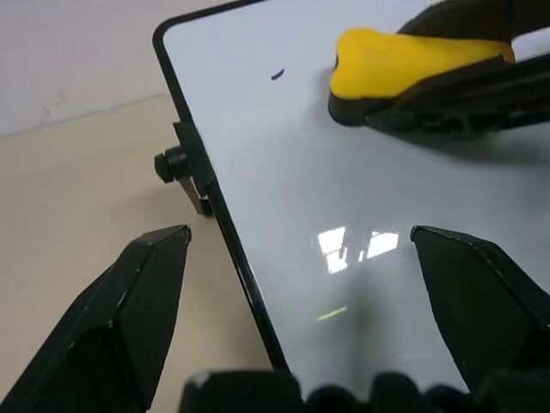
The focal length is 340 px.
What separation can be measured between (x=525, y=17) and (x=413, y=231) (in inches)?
3.71

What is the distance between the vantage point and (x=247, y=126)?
5.75 inches

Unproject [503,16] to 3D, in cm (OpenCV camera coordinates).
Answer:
(8.6, -7.2, 12.6)

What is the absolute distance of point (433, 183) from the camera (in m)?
0.138

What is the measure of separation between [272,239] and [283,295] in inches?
0.82

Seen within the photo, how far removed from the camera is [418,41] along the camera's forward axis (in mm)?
136

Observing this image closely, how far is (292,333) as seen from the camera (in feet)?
0.382

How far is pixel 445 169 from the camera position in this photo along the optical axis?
0.141 meters

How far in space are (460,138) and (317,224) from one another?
6.5 centimetres

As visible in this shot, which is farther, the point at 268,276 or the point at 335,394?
the point at 268,276

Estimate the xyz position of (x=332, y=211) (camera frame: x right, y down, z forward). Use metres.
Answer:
(0.022, 0.001, 0.133)

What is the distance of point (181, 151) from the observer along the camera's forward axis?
0.137 m

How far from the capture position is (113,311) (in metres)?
0.061

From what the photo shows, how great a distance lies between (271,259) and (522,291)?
0.258 ft

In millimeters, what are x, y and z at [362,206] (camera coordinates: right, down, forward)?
(34, -1, 134)

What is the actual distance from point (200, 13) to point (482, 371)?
0.593 ft

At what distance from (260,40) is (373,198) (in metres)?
0.094

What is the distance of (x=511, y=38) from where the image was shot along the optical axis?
13.1 centimetres

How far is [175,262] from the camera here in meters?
0.091

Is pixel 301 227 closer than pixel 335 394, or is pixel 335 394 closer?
pixel 335 394

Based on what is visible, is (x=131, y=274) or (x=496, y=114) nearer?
(x=131, y=274)
